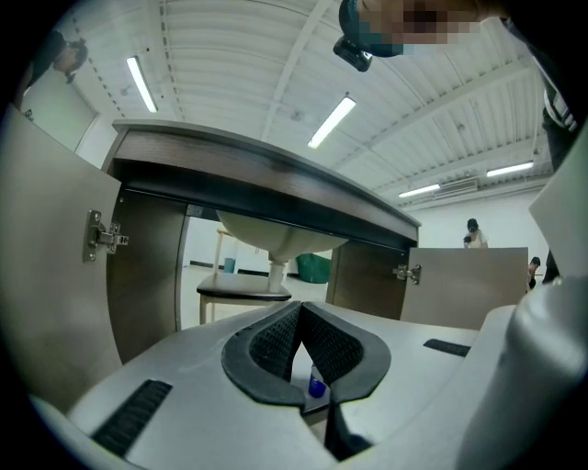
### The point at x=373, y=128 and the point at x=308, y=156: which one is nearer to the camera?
The point at x=373, y=128

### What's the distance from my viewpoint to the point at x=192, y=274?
1.87 metres

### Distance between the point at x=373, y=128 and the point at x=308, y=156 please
1.59 metres

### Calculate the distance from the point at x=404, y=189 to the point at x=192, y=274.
5.40 metres

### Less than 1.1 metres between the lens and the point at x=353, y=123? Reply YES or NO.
NO

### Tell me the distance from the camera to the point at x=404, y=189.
3.34 metres

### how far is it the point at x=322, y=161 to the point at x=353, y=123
1.27 metres

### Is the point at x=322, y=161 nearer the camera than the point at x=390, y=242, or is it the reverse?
The point at x=390, y=242

